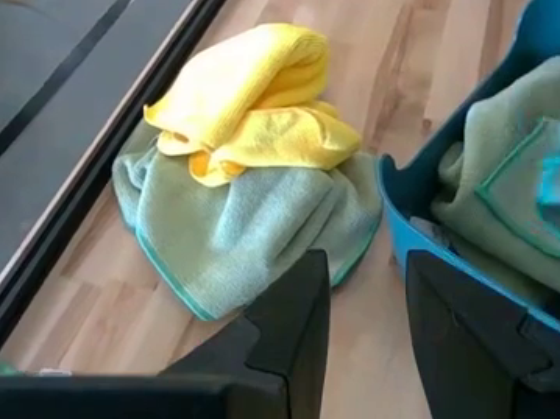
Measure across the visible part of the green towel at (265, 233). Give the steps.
Real span ≈ 21.4 cm
Edges: (122, 214), (366, 247)
Span in pixels = √((366 - 122)² + (247 - 214)²) = 246 px
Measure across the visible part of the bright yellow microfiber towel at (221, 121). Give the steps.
Real span ≈ 15.1 cm
Edges: (158, 143), (323, 87)
Span in pixels = √((323 - 158)² + (143 - 87)²) = 174 px
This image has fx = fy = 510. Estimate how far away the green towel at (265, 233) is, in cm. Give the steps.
Depth = focal length × real span / span in pixels = 510 × 21.4 / 246 = 44.4 cm
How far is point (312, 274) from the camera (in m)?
0.09
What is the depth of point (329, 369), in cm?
36.8
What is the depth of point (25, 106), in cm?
185.9
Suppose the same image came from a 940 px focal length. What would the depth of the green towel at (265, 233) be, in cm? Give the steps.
Depth = focal length × real span / span in pixels = 940 × 21.4 / 246 = 81.8 cm
